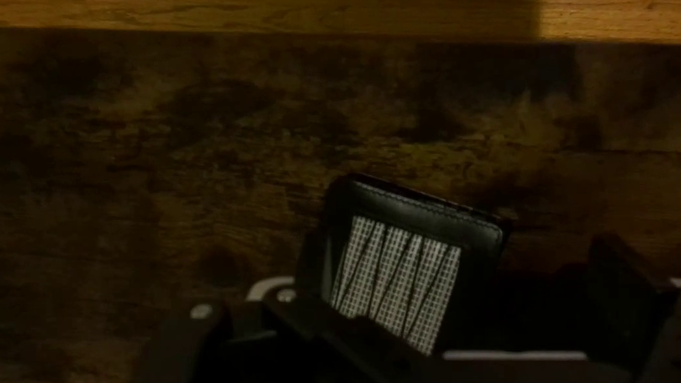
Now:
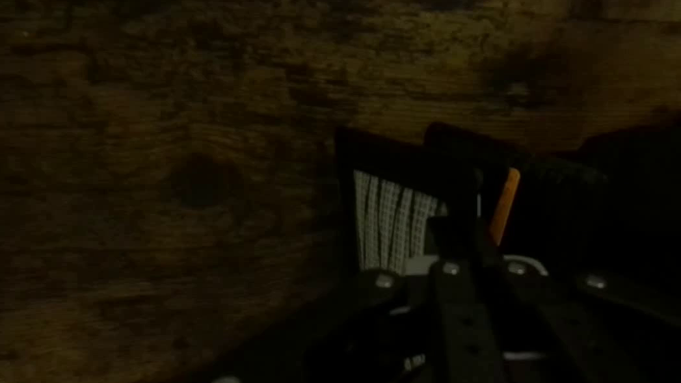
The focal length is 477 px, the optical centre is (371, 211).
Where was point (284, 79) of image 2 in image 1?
[284, 194]
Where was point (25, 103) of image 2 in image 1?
[111, 202]
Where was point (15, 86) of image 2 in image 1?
[106, 191]
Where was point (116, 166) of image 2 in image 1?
[164, 250]
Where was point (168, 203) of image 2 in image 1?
[198, 280]
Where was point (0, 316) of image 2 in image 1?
[90, 343]
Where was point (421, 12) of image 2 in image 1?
[401, 144]
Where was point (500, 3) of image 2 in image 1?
[482, 136]
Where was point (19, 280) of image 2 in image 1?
[102, 321]
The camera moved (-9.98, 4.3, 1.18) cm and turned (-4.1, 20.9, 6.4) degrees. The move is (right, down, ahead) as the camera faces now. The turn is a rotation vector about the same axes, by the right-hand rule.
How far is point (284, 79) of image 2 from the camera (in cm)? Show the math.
In image 1: (284, 194)
Lens distortion: small
With the camera's turn undone = (284, 194) rotated by (4.1, -20.9, -6.4) degrees = (77, 176)
Disparity in x = 77 - 284 = -207 px
Pixels from centre = 77 - 371 = -294 px
Depth = (focal length * move right - pixels from centre * move ahead) / disparity = (477 * (-9.98) - (-294) * 1.18) / (-207) = (-4760.46 - (-346.92)) / (-207) = -4413.54 / (-207) = 21.3 cm
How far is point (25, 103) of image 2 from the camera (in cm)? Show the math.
In image 1: (111, 202)
Lens distortion: small
With the camera's turn undone = (111, 202) rotated by (4.1, -20.9, -6.4) degrees = (-189, 210)
Disparity in x = -189 - 25 = -214 px
Pixels from centre = -189 - 371 = -560 px
Depth = (focal length * move right - pixels from centre * move ahead) / disparity = (477 * (-9.98) - (-560) * 1.18) / (-214) = (-4760.46 - (-660.8)) / (-214) = -4099.66 / (-214) = 19.2 cm
